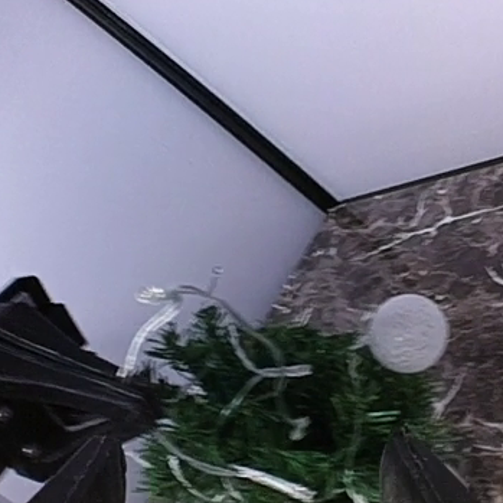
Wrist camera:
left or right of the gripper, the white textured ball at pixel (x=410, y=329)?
right
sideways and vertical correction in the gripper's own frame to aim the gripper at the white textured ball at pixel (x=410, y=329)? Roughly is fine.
0.10 m right; 0.10 m down
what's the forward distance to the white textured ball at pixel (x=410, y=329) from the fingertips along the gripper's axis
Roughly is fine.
0.17 m
